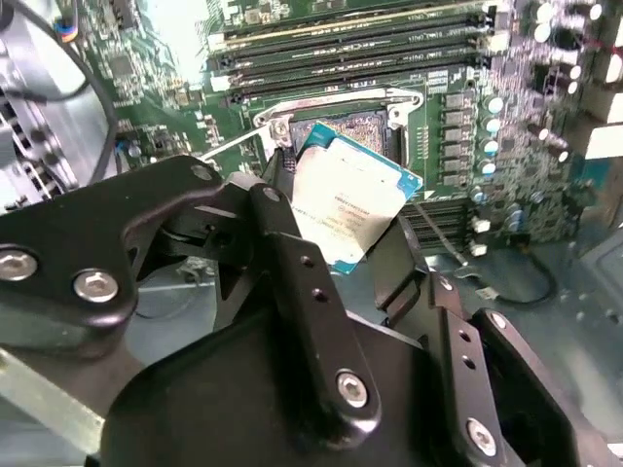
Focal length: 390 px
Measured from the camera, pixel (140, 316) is 0.29 m away.
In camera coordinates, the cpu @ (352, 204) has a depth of 0.15 m.
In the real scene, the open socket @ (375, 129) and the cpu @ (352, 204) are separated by 0.10 m, point to point.
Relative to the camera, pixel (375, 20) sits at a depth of 0.21 m.
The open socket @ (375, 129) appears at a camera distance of 0.24 m.
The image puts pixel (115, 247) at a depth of 0.07 m.
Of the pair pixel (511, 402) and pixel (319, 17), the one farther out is pixel (319, 17).
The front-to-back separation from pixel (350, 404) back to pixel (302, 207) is 0.09 m.
